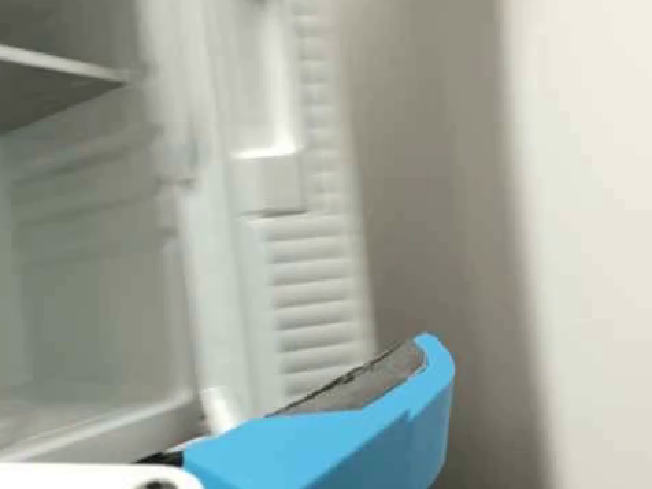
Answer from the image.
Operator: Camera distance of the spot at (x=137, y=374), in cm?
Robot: approx. 52.2 centimeters
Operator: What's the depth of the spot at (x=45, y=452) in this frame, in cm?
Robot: approx. 40.7 centimeters
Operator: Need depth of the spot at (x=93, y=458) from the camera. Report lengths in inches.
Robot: approx. 17.0 inches
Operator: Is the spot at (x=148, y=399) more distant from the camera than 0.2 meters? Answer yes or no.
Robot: yes
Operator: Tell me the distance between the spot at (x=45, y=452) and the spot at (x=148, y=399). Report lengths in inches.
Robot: approx. 4.1 inches
